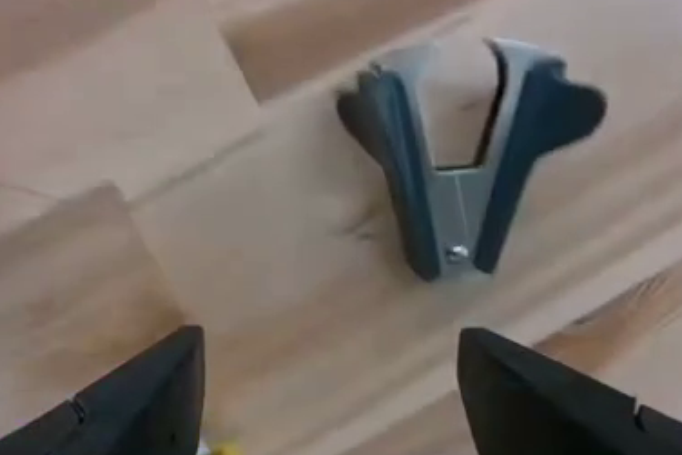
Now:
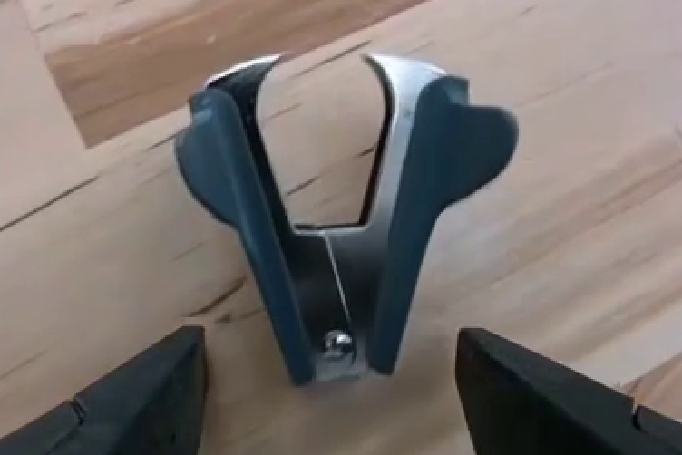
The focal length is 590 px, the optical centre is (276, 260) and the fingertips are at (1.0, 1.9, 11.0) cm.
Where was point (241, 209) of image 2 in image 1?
[400, 159]
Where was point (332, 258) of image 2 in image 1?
[459, 192]
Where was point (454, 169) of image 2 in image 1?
[551, 130]
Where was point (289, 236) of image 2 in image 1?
[431, 176]
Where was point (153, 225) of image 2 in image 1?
[312, 162]
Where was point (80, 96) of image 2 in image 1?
[251, 62]
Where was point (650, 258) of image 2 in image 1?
[672, 184]
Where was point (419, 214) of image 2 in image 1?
[521, 161]
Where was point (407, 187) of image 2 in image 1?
[513, 141]
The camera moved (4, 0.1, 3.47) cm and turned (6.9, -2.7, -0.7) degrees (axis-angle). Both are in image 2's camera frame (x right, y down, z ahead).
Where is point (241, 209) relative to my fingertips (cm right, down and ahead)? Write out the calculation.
In image 1: (400, 159)
Lens distortion: small
Corrected for the turn = (400, 159) rotated by (-6.9, 2.7, 0.7) degrees = (428, 232)
Shift in x = 428 − 241 = 187 px
Pixels from centre = 428 − 276 = 152 px
Depth = (focal length × move right − pixels from centre × move ahead) ÷ shift = (590 × 4 − 152 × 3.47) ÷ 187 = (2360 − 527.44) ÷ 187 = 1832.56 ÷ 187 = 9.8 cm
Right of the camera = (x − centre x) × depth ÷ focal length = (241 − 276) × 9.8 ÷ 590 = -0.6 cm
Down from the camera = (y − centre y) × depth ÷ focal length = (209 − 260) × 9.8 ÷ 590 = -0.8 cm
From the fingertips = (right, down, depth) − fingertips = (-0.6, -0.8, 9.8) − (1.0, 1.9, 11.0) = (-1.6, -2.7, -1.2) cm
Between the fingers? no
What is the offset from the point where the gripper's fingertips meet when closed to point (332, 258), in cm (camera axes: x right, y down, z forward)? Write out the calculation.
In image 1: (459, 192)
Lens distortion: small
Corrected for the turn = (459, 192) rotated by (-6.9, 2.7, 0.7) degrees = (489, 265)
Shift in x = 489 − 332 = 157 px
Pixels from centre = 489 − 276 = 213 px
Depth = (focal length × move right − pixels from centre × move ahead) ÷ shift = (590 × 4 − 213 × 3.47) ÷ 157 = (2360 − 739.11) ÷ 157 = 1620.89 ÷ 157 = 10.3 cm
Right of the camera = (x − centre x) × depth ÷ focal length = (332 − 276) × 10.3 ÷ 590 = 1.0 cm
Down from the camera = (y − centre y) × depth ÷ focal length = (258 − 260) × 10.3 ÷ 590 = 0.0 cm
From the fingertips = (right, down, depth) − fingertips = (1.0, 0.0, 10.3) − (1.0, 1.9, 11.0) = (0.0, -1.9, -0.7) cm
Between the fingers? no
